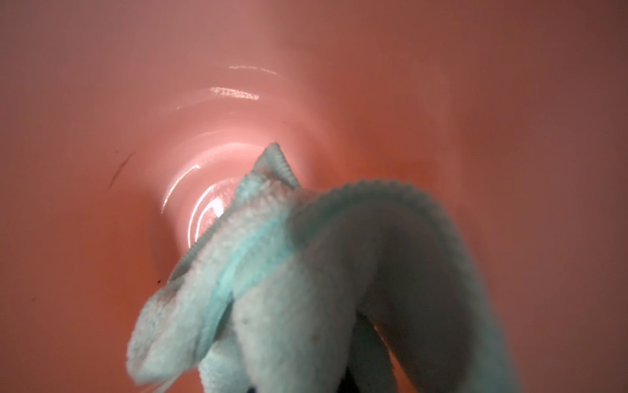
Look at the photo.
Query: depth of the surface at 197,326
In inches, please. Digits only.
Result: 2.8
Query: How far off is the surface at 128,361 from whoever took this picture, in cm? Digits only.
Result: 8.2
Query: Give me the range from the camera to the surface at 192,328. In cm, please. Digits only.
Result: 7.0
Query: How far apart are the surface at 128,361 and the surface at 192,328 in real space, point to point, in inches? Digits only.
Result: 1.5
